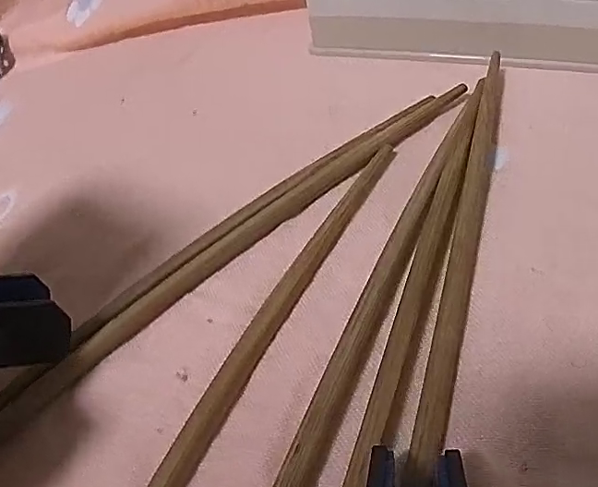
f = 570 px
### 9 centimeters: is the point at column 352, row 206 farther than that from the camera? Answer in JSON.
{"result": true}

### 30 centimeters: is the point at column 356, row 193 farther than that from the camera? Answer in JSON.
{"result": false}

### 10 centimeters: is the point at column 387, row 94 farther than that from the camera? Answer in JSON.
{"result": true}

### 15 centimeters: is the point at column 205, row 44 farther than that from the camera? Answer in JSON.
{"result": true}

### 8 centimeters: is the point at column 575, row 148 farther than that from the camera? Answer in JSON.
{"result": true}

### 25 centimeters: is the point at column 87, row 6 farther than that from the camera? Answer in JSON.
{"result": true}

